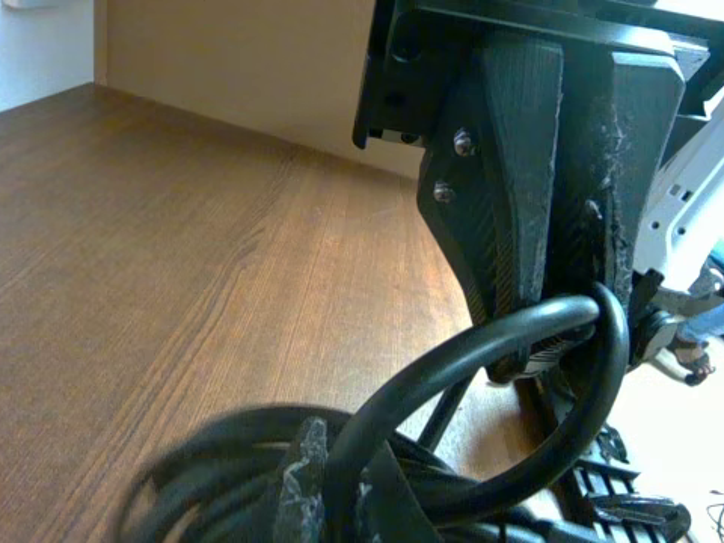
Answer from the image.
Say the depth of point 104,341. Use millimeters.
396 millimeters
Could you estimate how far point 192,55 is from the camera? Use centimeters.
88.0 centimeters
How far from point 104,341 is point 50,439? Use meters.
0.098 meters
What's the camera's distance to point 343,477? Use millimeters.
75 millimeters
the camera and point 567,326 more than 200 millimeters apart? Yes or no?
no
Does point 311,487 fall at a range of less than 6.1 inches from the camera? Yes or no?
yes
